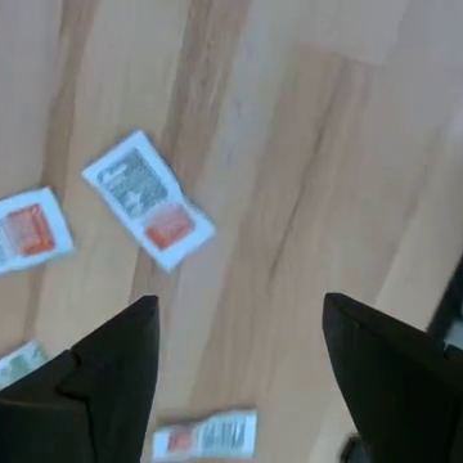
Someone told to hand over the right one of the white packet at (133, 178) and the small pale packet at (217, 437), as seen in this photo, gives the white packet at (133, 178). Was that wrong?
yes
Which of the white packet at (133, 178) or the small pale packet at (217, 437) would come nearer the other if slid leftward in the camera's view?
the small pale packet
